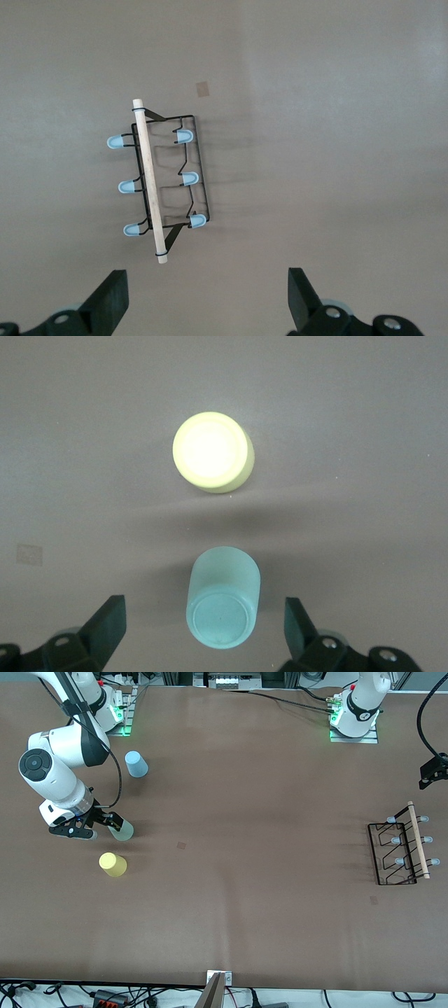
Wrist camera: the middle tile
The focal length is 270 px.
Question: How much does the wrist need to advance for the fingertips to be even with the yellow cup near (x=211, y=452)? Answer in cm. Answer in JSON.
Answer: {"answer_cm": 4.7}

